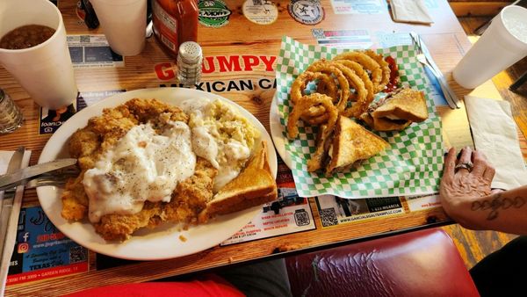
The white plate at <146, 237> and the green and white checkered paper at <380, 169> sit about 35.0 cm from each other.
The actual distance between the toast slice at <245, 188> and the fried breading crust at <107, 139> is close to 18.3 cm.
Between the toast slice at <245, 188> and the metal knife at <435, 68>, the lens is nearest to the toast slice.
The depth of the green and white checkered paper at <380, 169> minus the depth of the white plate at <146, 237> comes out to 13.5 cm.
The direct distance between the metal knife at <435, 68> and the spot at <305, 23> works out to 24.5 cm.
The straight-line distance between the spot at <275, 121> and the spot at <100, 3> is 29.2 cm.
